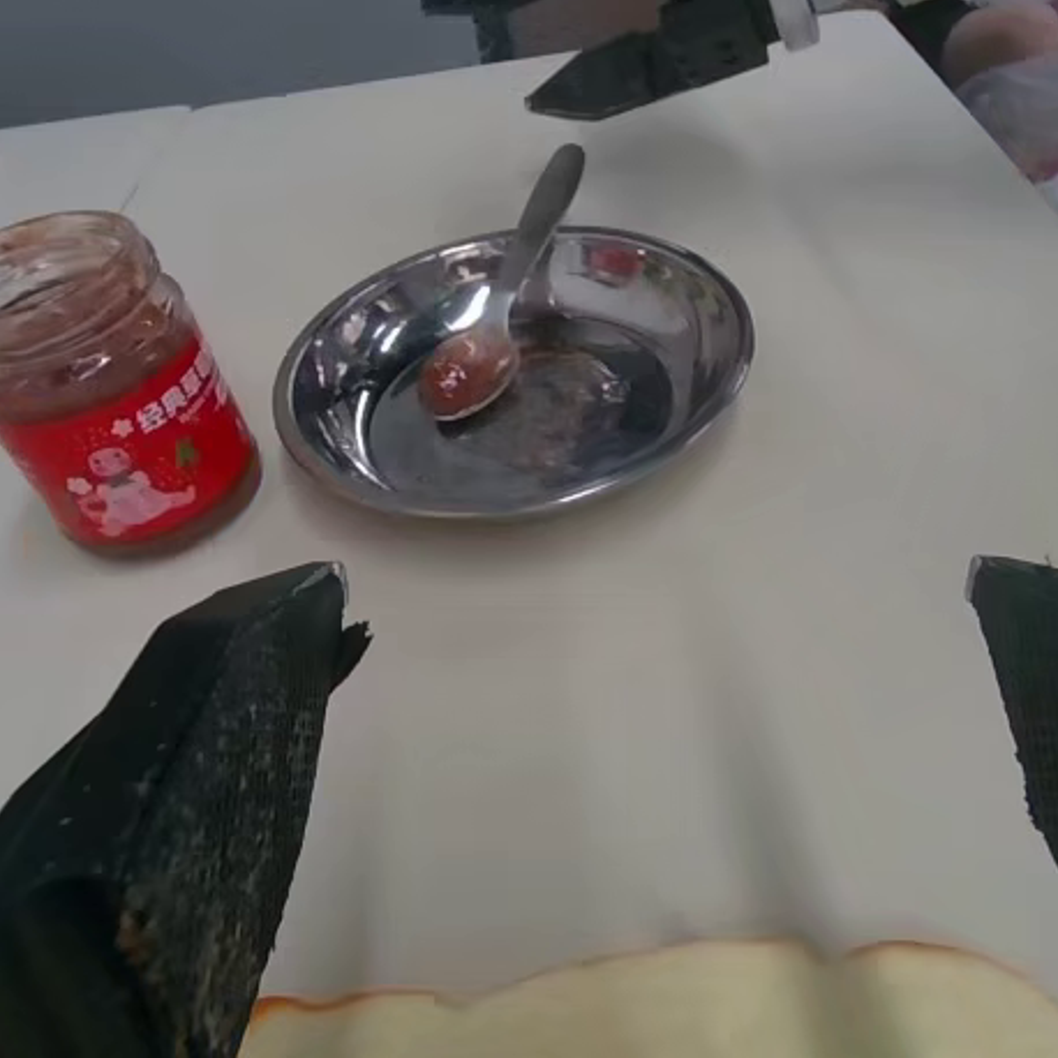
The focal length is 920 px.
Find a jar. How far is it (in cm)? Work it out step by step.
Location: (86, 377)
Edge pixels: (0, 231), (194, 532)
Size in pixels = sqrt((194 - 0)^2 + (532 - 231)^2) = 358 px
Real size: about 9.0 cm
Depth = focal length * real size / size in pixels = 920 * 9.0 / 358 = 23.1 cm
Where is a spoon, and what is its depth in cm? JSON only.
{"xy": [513, 282], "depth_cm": 31.3}
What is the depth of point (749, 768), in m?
0.195
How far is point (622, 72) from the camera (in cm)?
33.9
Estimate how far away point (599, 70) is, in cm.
34.4
